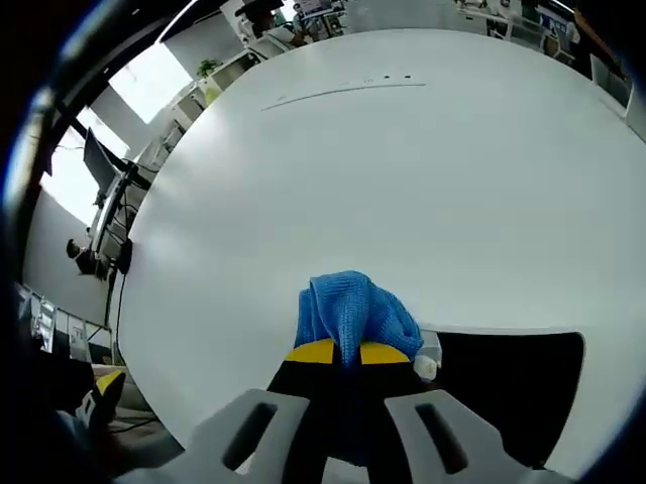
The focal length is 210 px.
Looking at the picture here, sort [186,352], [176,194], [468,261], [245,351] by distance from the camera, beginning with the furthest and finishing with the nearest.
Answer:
[176,194] → [186,352] → [245,351] → [468,261]

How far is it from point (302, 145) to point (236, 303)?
19.8 cm

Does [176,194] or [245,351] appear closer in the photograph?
[245,351]

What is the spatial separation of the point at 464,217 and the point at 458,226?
1.1cm

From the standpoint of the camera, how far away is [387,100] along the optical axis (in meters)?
0.238

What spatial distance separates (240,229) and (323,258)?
10.9 centimetres

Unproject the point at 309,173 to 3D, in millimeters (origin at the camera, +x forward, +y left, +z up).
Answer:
(217, 26, 77)

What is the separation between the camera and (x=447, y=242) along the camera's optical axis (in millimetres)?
143

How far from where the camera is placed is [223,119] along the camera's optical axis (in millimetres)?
419

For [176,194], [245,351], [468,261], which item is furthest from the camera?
[176,194]

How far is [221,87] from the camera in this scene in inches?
94.38

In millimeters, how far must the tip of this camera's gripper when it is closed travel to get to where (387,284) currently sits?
42

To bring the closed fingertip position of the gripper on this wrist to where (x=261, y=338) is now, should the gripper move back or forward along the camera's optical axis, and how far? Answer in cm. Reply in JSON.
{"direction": "forward", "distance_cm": 3.2}

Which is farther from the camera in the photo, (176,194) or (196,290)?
(176,194)

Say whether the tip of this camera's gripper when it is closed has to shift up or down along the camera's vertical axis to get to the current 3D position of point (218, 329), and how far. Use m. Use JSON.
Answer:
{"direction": "down", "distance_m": 0.028}

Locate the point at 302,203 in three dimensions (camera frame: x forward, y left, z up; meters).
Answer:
(0.203, 0.031, 0.042)

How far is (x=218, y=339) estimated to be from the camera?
17.3cm

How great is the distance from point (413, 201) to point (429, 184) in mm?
24

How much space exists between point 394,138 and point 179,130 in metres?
4.843

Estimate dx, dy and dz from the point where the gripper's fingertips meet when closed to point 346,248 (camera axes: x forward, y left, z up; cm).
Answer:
(4.0, 0.1, 5.3)

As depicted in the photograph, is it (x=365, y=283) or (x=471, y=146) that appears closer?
(x=365, y=283)

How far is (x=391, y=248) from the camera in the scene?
6.15 inches

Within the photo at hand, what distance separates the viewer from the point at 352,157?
8.15 inches

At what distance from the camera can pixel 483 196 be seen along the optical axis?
0.145 m

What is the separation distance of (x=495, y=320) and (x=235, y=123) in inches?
20.51

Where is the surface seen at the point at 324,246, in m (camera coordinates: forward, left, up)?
(0.176, 0.008, -0.001)

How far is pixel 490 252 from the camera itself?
128mm
